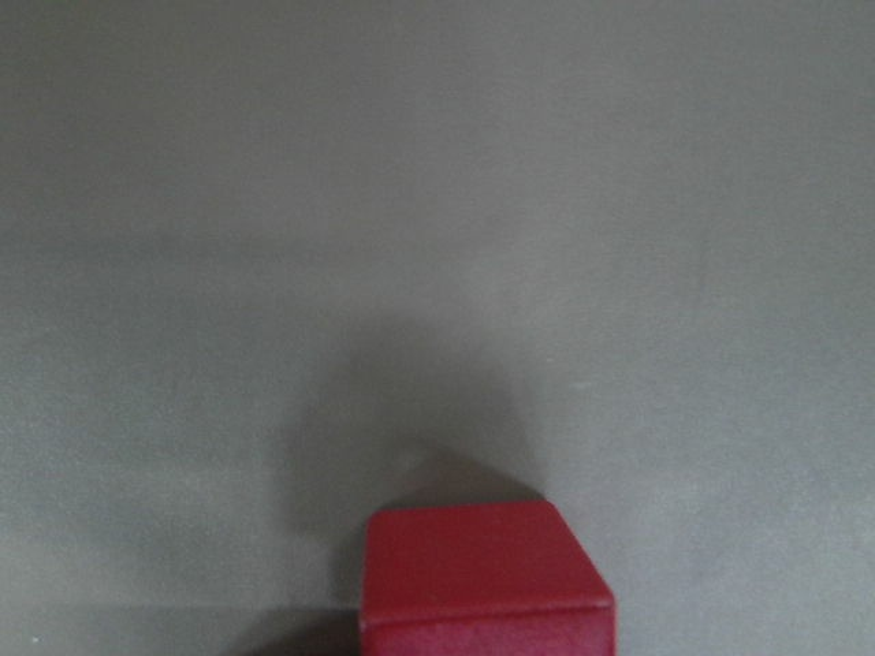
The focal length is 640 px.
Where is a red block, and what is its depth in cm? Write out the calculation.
Position in the image: (487, 580)
Opposite edges: (365, 578), (600, 578)
Size in pixels = 600 - 365 = 235 px
True size ≈ 4.8 cm
Depth = focal length * true size / size in pixels = 640 * 4.8 / 235 = 13.1 cm
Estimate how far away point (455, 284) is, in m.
0.163
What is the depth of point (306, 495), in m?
0.168
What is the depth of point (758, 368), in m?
0.173
